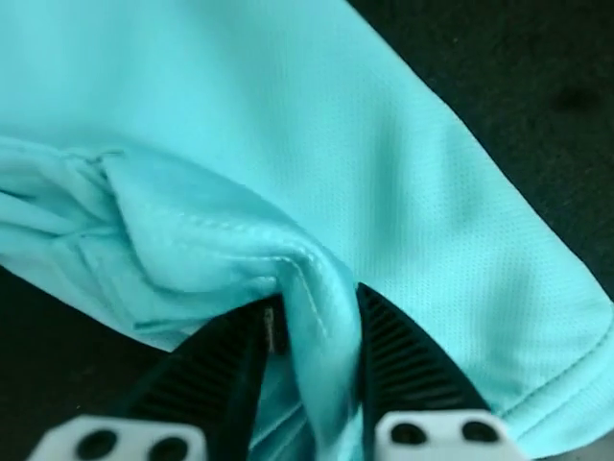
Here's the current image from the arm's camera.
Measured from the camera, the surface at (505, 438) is 7.6 cm away.
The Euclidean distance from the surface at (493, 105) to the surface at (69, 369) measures 16.6 cm.
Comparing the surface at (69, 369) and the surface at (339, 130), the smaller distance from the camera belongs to the surface at (339, 130).
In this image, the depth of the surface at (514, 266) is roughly 13.0 cm.
